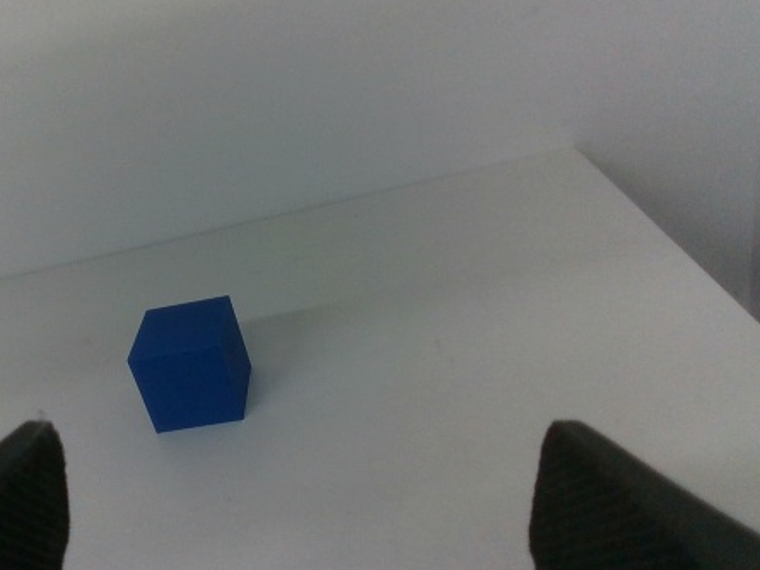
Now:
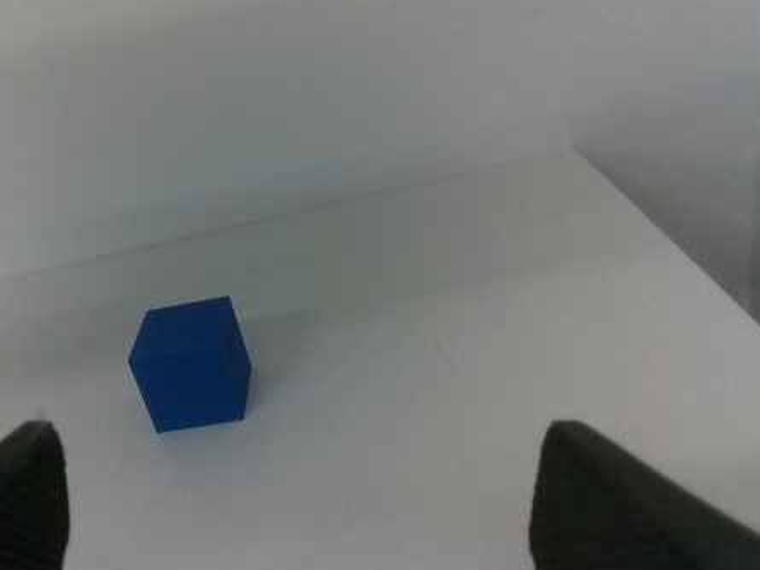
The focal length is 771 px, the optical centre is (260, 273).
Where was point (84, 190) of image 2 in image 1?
[84, 189]
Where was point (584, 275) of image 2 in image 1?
[585, 274]
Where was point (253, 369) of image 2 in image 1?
[253, 369]
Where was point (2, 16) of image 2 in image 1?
[1, 14]
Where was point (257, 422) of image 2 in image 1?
[257, 422]
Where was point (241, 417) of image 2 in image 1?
[241, 417]
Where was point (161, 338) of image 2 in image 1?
[160, 338]
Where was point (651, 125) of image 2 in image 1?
[652, 123]
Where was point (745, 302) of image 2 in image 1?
[746, 301]
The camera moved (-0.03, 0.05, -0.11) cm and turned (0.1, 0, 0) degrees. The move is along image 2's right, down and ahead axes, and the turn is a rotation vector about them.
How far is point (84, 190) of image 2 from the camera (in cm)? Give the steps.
Match in image 1: (84, 189)
Lens distortion: small
With the camera's turn undone = (84, 189) rotated by (-0.1, 0, 0) degrees = (84, 190)
Disparity in x = 84 − 84 = 0 px, too small to triangulate
Depth by eye ≈ 64.7 cm
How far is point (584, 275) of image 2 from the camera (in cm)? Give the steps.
Match in image 1: (585, 274)
Lens distortion: small
With the camera's turn undone = (585, 274) rotated by (-0.1, 0, 0) degrees = (585, 275)
Disparity in x = 585 − 584 = 1 px, too small to triangulate
Depth by eye ≈ 46.8 cm
